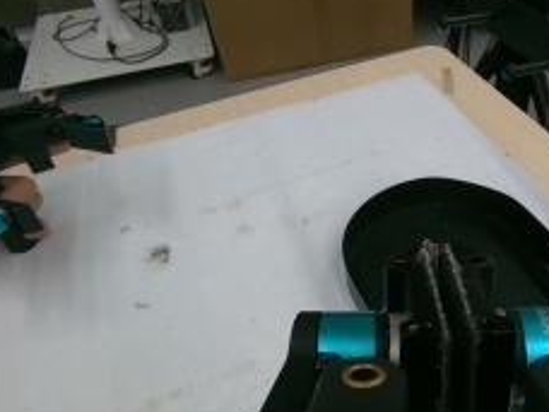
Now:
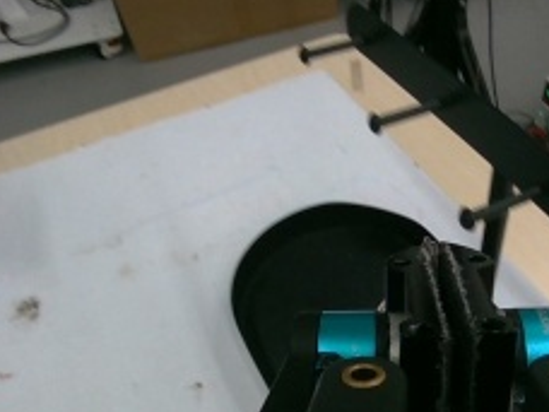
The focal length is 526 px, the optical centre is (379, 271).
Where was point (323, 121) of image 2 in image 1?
[420, 115]
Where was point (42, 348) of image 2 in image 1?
[172, 285]
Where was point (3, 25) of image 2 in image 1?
[111, 45]
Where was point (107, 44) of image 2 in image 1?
[199, 64]
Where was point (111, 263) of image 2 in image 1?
[231, 222]
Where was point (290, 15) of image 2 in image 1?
[367, 43]
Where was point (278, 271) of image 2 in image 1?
[379, 236]
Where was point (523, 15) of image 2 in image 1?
out of view
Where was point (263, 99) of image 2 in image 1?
[364, 95]
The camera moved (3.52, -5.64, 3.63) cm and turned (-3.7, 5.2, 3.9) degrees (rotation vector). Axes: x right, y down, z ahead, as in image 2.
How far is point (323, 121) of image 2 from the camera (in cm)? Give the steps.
Same point in image 1: (420, 115)
Lens distortion: small
Without the rotation = (420, 115) rotated by (3.7, -5.2, -3.9) degrees = (360, 77)
Disparity in y = 77 - 121 = -44 px
Pixels from centre = 77 - 271 = -194 px
Depth = (focal length * move down - pixels from centre * move ahead) / disparity = (526 * (-5.64) - (-194) * 3.63) / (-44) = (-2966.64 - (-704.22)) / (-44) = -2262.42 / (-44) = 51.4 cm
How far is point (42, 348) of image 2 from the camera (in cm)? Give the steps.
Same point in image 1: (172, 285)
Lens distortion: small
Without the rotation = (172, 285) rotated by (3.7, -5.2, -3.9) degrees = (115, 267)
Disparity in y = 267 - 348 = -81 px
Pixels from centre = 267 - 271 = -4 px
Depth = (focal length * move down - pixels from centre * move ahead) / disparity = (526 * (-5.64) - (-4) * 3.63) / (-81) = (-2966.64 - (-14.52)) / (-81) = -2952.12 / (-81) = 36.4 cm
